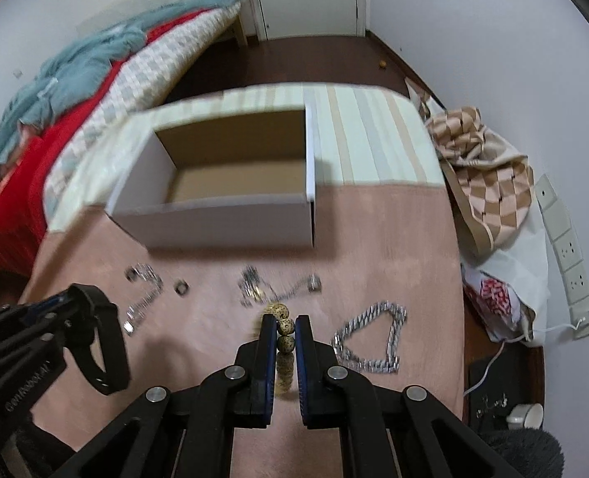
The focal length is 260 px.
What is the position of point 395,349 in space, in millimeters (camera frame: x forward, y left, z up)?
(176, -80, -85)

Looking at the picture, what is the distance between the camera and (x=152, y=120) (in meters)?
0.369

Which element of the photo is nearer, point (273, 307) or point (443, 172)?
point (273, 307)

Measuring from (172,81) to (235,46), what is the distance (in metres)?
1.608

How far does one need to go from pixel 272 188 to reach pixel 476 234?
47.9 centimetres

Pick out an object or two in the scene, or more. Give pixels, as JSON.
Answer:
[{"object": "ring pendant", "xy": [257, 293]}, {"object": "wooden bead bracelet", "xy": [285, 328]}, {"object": "small dark ring", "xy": [181, 287]}, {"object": "chunky silver chain bracelet", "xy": [374, 340]}, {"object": "crystal chain", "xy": [156, 284]}]

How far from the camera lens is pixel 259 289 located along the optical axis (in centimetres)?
21.0

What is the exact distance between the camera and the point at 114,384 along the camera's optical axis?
0.342ft

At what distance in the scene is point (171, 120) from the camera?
1.162 feet

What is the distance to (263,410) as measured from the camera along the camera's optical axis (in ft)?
0.193

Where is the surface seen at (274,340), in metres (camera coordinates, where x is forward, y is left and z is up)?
(0.093, 0.007, -0.039)

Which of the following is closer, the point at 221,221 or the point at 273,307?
the point at 273,307

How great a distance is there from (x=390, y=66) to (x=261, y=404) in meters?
1.842

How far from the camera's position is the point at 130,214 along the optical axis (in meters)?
0.184

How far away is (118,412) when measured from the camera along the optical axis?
0.156 meters

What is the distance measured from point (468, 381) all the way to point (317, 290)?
0.616m

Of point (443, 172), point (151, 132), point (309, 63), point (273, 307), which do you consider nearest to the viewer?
point (273, 307)

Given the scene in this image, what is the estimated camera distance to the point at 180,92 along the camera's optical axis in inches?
52.29
